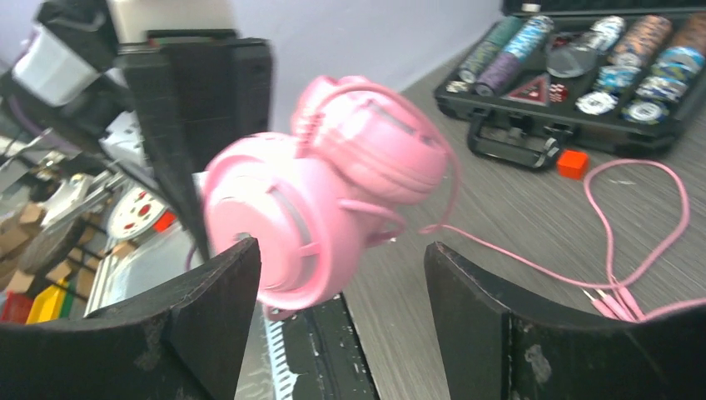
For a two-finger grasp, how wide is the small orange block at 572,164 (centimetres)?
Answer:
~3.7 centimetres
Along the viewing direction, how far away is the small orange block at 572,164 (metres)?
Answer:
~0.442 metres
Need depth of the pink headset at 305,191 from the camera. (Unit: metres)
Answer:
~0.169 metres
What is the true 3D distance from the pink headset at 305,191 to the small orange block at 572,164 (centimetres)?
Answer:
~40.6 centimetres
